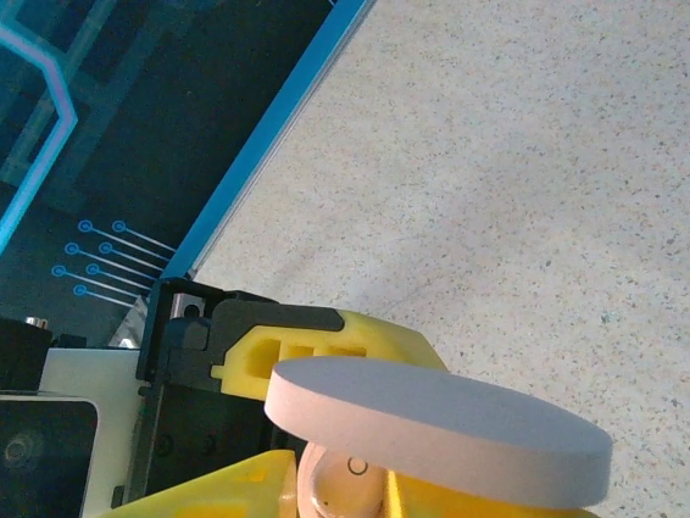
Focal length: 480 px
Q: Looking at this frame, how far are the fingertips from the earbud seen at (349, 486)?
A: Approximately 0.6 cm.
